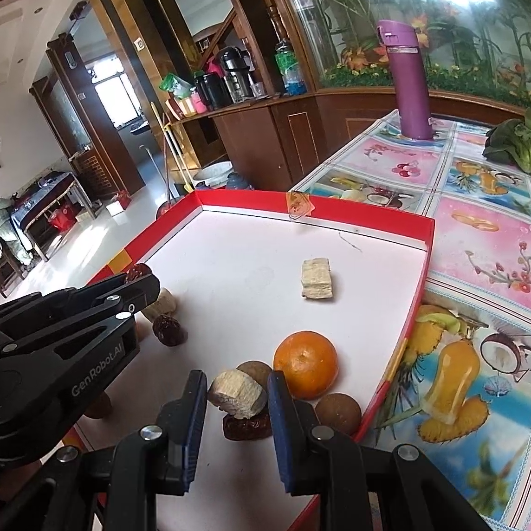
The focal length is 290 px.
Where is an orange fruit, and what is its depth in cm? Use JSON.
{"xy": [305, 358], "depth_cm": 12.8}
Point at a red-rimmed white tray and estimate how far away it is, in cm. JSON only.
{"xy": [228, 253], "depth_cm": 25.3}
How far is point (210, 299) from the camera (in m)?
0.22
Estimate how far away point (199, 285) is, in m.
0.23
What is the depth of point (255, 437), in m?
0.13
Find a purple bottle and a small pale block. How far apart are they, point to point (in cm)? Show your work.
Purple bottle: pixel (411, 125), depth ≈ 34.9 cm
Small pale block: pixel (315, 269), depth ≈ 17.1 cm
Offset in the image plane ≈ 37.8 cm
Depth offset = 34.9 - 17.1 = 17.8 cm
Total distance = sqrt(offset in the image plane^2 + depth offset^2) = sqrt(37.8^2 + 17.8^2) = 41.8 cm
